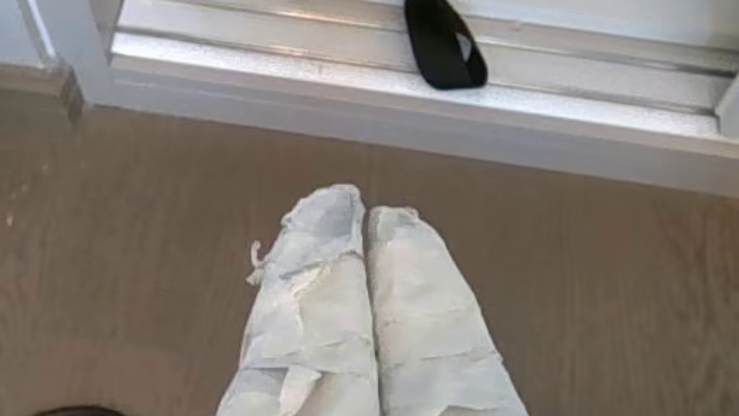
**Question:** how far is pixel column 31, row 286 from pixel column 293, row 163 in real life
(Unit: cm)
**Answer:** 25.7 centimeters or so.

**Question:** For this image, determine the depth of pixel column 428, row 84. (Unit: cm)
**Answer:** Somewhere near 78.4 centimeters.

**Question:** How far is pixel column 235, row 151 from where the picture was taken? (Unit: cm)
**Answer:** It's about 84.3 centimeters away.

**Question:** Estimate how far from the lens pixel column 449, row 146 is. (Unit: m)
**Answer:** Estimated at 0.853 meters.

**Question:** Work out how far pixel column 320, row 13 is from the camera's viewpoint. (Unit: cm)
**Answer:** The depth is 83.5 centimeters.

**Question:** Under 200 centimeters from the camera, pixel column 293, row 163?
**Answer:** Yep.

